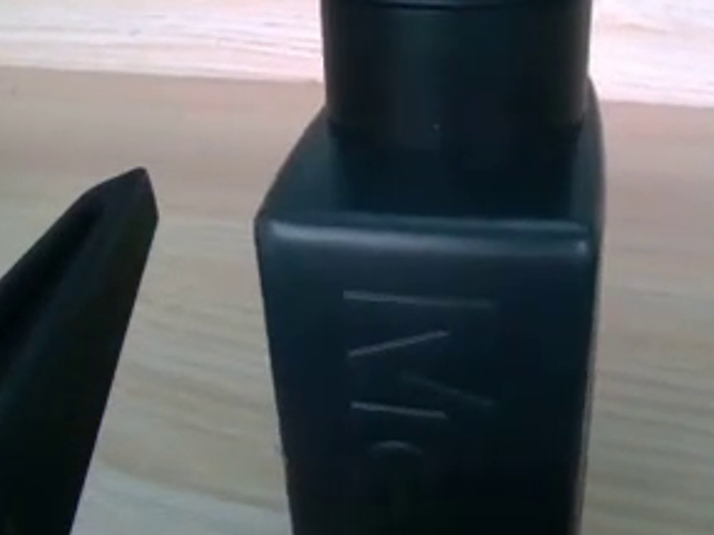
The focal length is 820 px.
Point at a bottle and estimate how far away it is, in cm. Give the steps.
Pixel: (436, 376)
Edge pixels: (257, 217), (603, 217)
Size in pixels = 603 - 257 = 346 px
Physical size ≈ 3.2 cm
Distance = focal length * physical size / size in pixels = 820 * 3.2 / 346 = 7.6 cm
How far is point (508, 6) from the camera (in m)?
0.082
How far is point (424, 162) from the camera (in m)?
0.085
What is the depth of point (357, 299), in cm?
7.7
